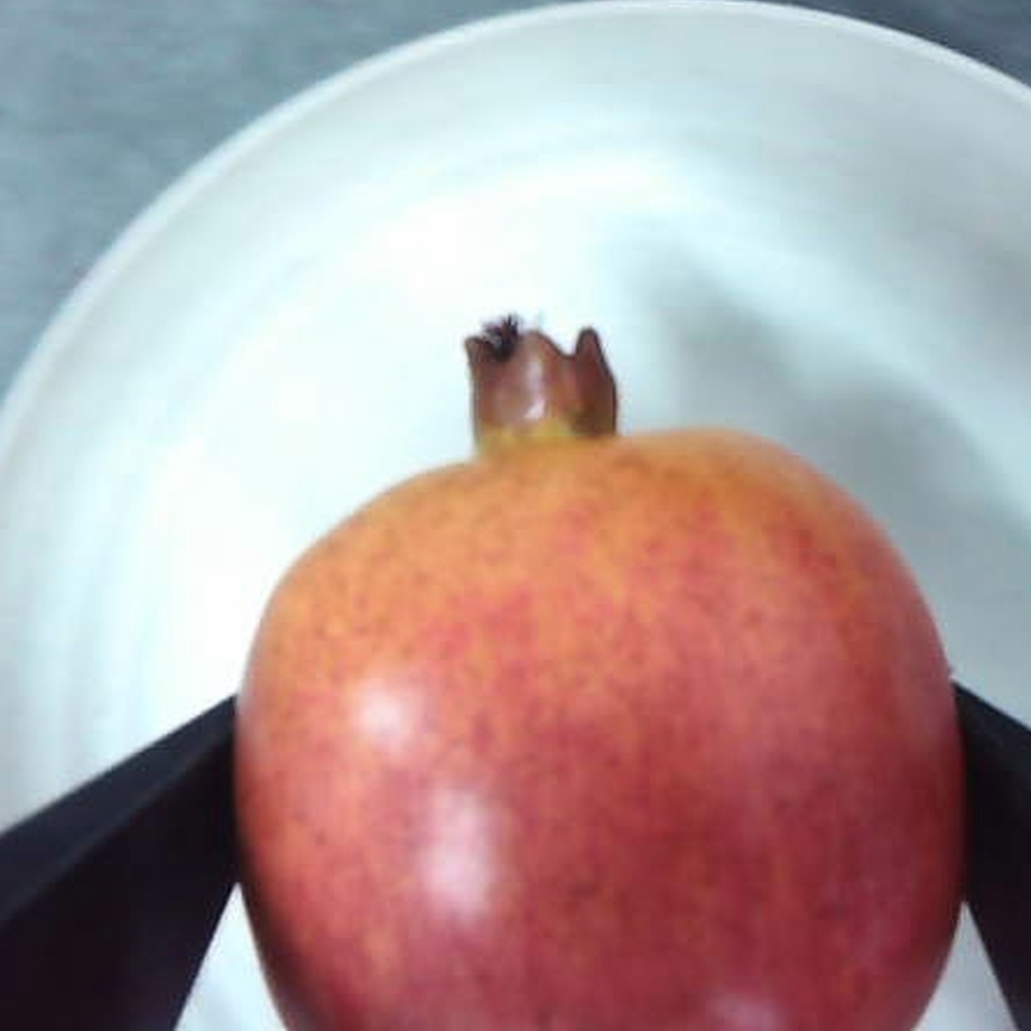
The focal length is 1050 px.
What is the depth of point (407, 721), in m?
0.09
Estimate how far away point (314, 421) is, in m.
0.17
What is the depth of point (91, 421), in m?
0.17
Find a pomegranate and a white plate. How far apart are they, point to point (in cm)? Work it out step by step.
Pomegranate: at (600, 758), depth ~ 8.3 cm
White plate: at (841, 242), depth ~ 16.0 cm
Gap across the image ~ 6.8 cm
Depth gap = 16.0 - 8.3 = 7.7 cm
Total distance = sqrt(gap across the image**2 + depth gap**2) = sqrt(6.8**2 + 7.7**2) = 10.3 cm
